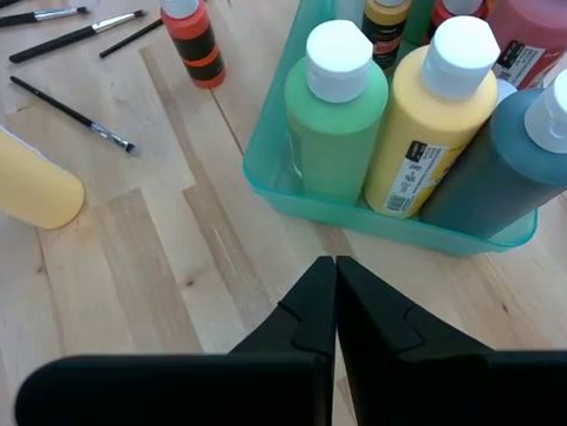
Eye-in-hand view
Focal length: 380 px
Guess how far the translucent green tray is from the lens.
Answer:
approx. 301 millimeters
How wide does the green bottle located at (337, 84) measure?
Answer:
approx. 45 millimeters
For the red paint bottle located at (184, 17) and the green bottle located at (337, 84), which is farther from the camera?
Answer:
the red paint bottle
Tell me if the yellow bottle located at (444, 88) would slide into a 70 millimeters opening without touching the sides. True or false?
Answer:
true
